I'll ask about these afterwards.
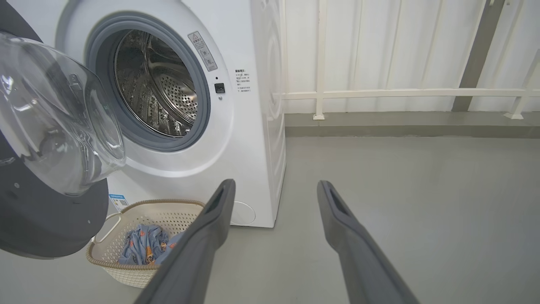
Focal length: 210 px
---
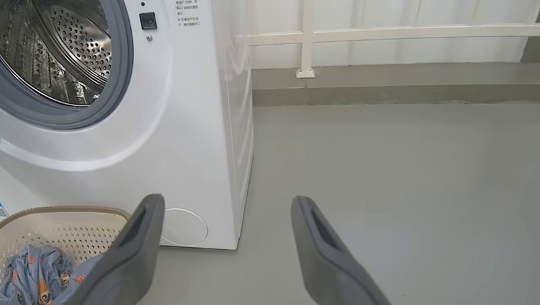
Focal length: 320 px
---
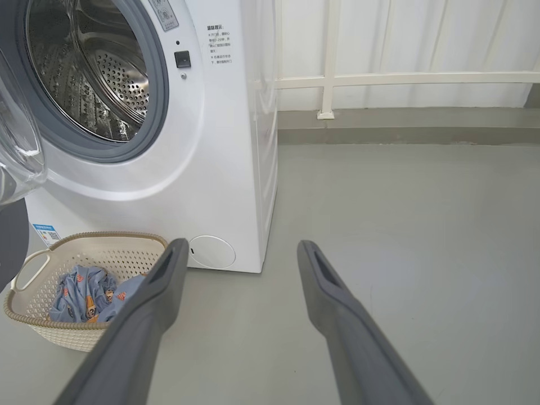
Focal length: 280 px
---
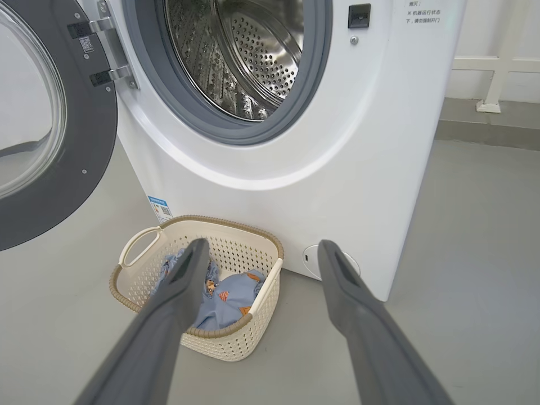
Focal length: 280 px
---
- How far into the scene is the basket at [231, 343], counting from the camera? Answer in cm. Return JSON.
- {"result_cm": 39.0}
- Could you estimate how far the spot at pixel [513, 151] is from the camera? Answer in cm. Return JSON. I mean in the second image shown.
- {"result_cm": 95.9}
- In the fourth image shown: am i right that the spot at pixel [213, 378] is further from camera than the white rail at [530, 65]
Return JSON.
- {"result": false}
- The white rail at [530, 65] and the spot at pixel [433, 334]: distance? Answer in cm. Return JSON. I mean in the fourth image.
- {"result_cm": 89.2}
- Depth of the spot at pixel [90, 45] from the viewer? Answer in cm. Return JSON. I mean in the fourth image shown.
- {"result_cm": 40.8}
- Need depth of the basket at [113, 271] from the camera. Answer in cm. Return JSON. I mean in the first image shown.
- {"result_cm": 46.5}
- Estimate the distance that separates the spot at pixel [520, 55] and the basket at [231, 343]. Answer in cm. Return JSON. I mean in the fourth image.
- {"result_cm": 115.6}
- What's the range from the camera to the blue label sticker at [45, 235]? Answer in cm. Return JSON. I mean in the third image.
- {"result_cm": 63.8}
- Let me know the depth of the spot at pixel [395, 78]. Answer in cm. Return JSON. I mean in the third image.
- {"result_cm": 112.2}
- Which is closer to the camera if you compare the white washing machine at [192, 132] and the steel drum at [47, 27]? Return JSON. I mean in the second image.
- {"result": "white washing machine"}
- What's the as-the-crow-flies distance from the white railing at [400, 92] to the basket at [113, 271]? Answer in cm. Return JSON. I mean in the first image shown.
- {"result_cm": 141.5}
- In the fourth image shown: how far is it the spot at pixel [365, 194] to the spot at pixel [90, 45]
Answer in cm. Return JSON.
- {"result_cm": 46.9}
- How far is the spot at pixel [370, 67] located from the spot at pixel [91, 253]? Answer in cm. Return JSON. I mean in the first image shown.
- {"result_cm": 139.5}
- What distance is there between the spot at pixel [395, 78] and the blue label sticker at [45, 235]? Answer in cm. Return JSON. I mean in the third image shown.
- {"result_cm": 127.9}
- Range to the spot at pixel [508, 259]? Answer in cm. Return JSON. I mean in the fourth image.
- {"result_cm": 57.4}
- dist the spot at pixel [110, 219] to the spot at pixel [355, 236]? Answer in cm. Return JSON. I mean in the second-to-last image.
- {"result_cm": 58.4}
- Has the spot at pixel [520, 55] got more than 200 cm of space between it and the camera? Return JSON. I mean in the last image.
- {"result": false}
